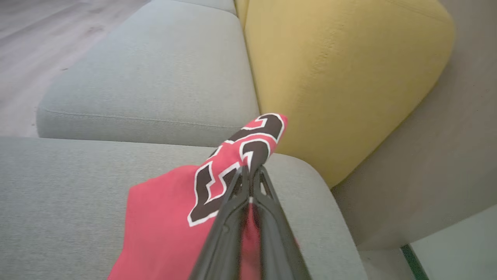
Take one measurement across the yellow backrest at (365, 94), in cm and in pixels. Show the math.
Real span ≈ 41.5 cm
Opposite edges: (257, 94), (427, 94)
Span in the image = 427 − 257 = 170 px
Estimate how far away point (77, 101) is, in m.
0.43
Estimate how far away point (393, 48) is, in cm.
32.6
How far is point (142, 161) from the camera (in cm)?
32.9
